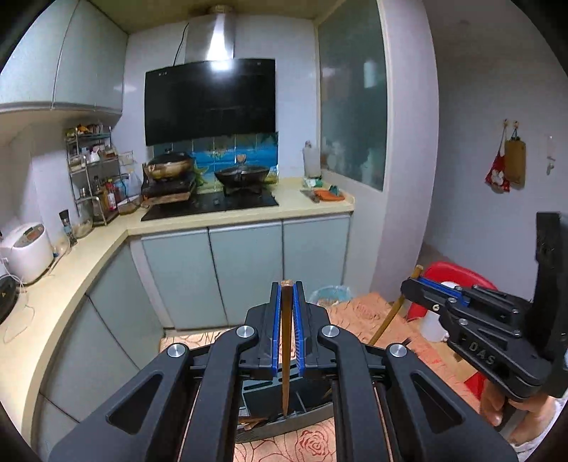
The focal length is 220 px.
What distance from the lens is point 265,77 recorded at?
1.101 meters

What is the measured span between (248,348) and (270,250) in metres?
1.054

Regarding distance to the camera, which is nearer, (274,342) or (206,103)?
(274,342)

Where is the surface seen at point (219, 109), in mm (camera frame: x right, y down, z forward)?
(-391, -765, 1135)

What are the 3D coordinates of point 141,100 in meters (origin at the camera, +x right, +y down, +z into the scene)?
(-0.968, -0.918, 1.040)

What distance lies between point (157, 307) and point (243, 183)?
906 mm

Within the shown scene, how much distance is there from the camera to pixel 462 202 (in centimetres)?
154.9

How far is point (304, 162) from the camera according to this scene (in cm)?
153.1

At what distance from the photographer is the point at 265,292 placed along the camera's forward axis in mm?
1238

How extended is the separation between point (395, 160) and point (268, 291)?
37.75 inches

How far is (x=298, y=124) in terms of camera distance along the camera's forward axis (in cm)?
139.7

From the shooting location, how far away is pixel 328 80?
3.750ft

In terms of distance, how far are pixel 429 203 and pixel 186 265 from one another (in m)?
1.276

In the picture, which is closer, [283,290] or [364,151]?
[283,290]

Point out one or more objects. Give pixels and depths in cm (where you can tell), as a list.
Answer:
- rice cooker (25, 248)
- bin (330, 295): 126.7 cm
- brown chopstick (286, 341)
- dark utensil holder (273, 401): 25.9 cm

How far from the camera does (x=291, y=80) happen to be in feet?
4.072

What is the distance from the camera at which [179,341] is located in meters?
0.474

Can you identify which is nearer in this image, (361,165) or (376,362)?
(376,362)
